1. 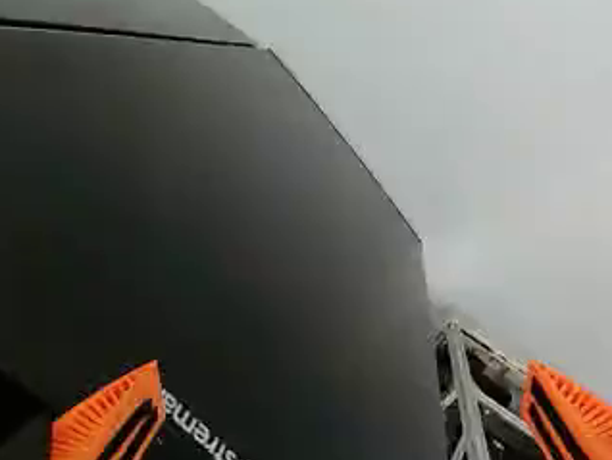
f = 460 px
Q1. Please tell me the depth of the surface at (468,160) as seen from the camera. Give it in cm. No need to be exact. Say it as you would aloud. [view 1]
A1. eighty-four centimetres

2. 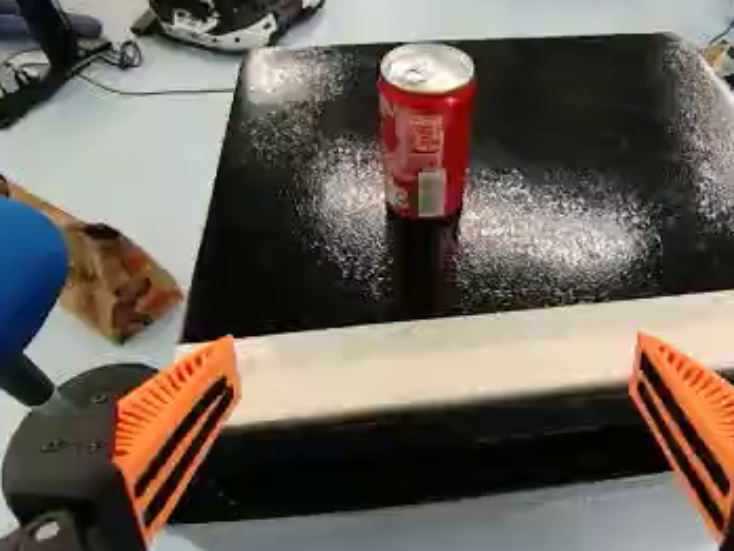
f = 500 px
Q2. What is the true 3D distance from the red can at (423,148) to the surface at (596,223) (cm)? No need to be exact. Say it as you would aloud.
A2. fourteen centimetres

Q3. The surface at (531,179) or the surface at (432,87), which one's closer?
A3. the surface at (432,87)

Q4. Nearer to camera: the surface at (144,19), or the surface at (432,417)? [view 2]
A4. the surface at (432,417)

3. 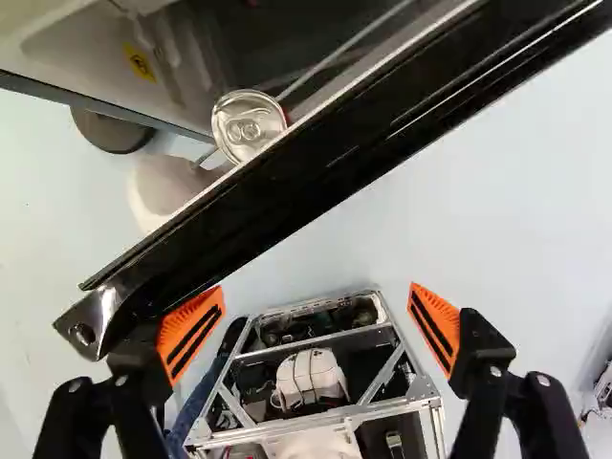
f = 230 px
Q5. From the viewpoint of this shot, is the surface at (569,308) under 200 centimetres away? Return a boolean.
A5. true

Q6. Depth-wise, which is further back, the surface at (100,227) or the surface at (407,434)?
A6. the surface at (100,227)

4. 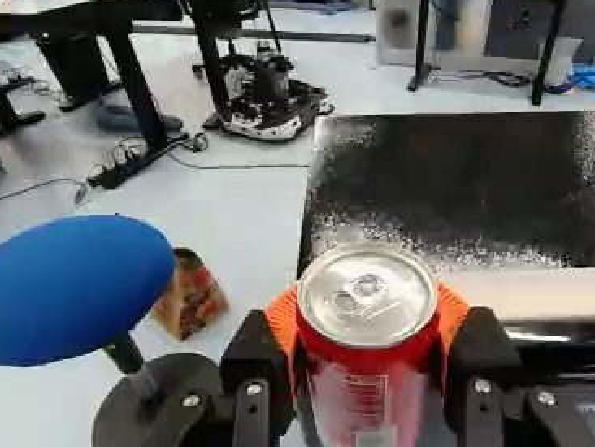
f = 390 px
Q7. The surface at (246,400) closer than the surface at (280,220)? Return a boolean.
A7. true

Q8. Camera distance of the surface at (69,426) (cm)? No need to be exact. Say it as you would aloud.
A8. one hundred eleven centimetres

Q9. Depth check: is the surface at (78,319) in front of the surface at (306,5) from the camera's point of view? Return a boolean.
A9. true

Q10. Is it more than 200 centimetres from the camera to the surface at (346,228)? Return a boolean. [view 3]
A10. false

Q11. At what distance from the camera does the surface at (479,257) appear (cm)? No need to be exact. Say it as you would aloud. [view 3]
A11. ninety-one centimetres

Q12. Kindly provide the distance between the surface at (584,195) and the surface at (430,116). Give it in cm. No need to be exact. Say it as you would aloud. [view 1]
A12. thirty-two centimetres

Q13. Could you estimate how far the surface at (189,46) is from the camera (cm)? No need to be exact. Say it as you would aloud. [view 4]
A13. four hundred fifteen centimetres

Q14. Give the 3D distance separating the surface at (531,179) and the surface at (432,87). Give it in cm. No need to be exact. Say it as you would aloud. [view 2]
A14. fourteen centimetres

